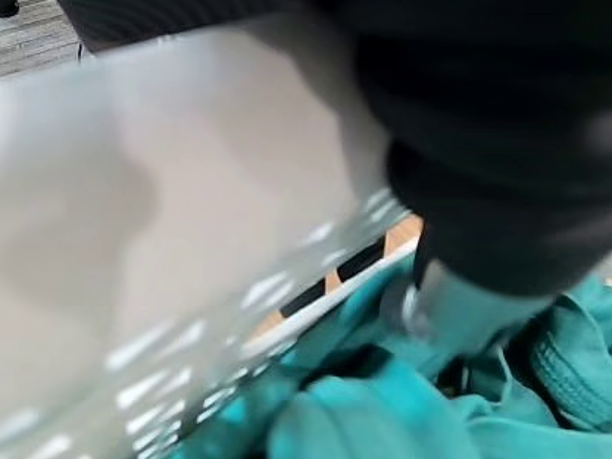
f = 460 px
* **measured depth of point column 140, row 2:** 3.0 inches
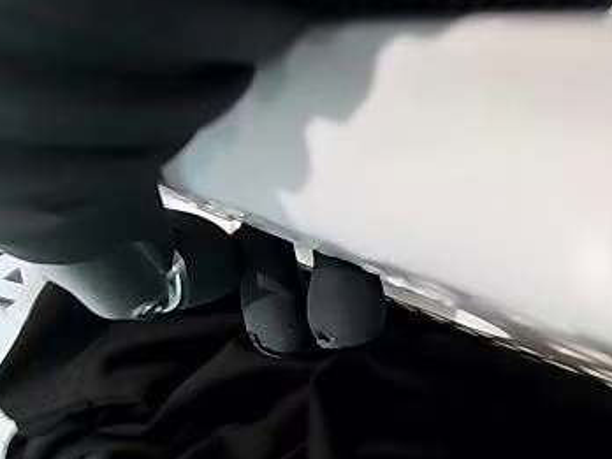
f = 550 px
* **measured depth of point column 248, row 282:** 4.6 inches
